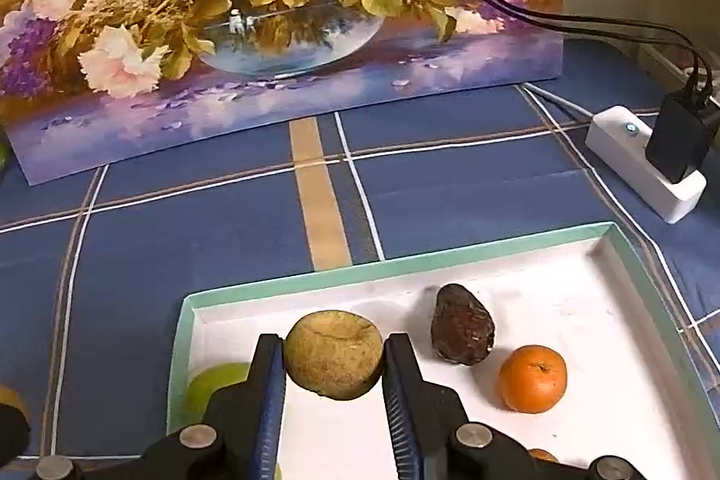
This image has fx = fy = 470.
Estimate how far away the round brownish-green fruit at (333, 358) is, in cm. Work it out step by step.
Real span ≈ 2.3 cm
Endpoints: (333, 310), (333, 399)
Span in pixels = 399 - 310 = 89 px
Depth = focal length × real span / span in pixels = 470 × 2.3 / 89 = 12.1 cm
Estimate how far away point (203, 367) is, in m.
0.28
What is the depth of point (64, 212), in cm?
39.6
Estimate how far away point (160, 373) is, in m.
0.28
